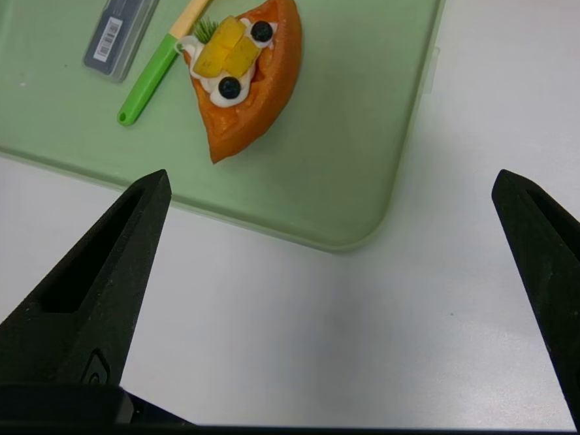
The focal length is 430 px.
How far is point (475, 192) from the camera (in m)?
0.250
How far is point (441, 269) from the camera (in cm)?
25.2
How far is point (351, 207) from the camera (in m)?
0.271
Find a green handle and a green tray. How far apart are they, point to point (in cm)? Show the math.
Green handle: at (149, 80), depth ~ 31.2 cm
Green tray: at (303, 187), depth ~ 28.2 cm
Gap across the image ~ 13.9 cm
Depth gap = 31.2 - 28.2 = 3.0 cm
Straight-line distance = sqrt(gap across the image**2 + depth gap**2) = sqrt(13.9**2 + 3.0**2) = 14.2 cm
